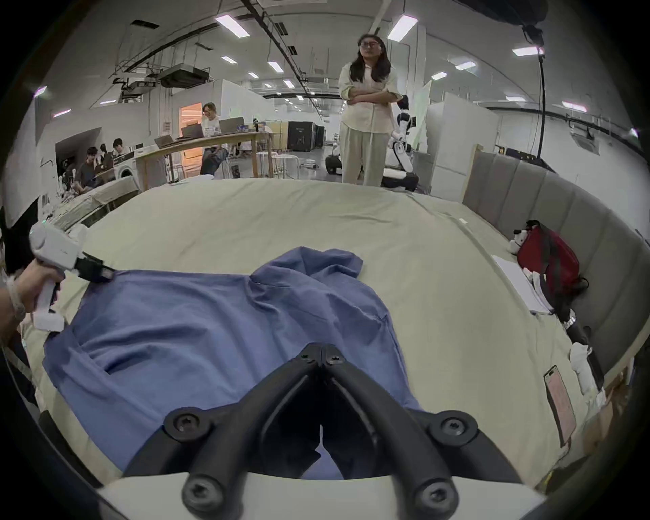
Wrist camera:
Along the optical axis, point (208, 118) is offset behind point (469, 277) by 5 ft.
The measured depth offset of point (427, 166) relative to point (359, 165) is 4 ft.
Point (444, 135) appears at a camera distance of 7 ft.
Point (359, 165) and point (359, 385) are 5 ft apart.
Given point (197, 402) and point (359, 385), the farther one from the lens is point (197, 402).
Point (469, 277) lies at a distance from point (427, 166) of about 10 ft.
